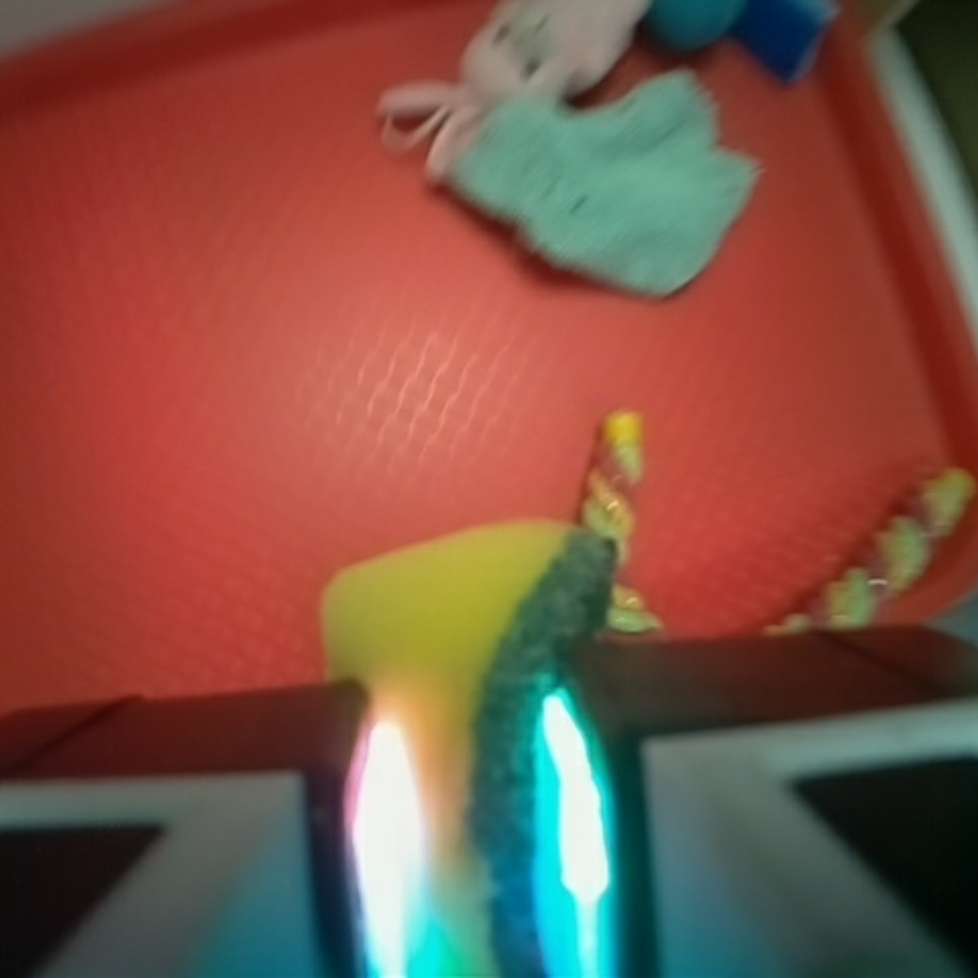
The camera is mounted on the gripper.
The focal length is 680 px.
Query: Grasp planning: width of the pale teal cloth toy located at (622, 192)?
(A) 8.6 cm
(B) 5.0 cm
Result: (A) 8.6 cm
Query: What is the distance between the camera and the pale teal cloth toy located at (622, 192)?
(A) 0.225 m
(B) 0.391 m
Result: (A) 0.225 m
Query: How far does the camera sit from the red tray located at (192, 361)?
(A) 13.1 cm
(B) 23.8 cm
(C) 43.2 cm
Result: (B) 23.8 cm
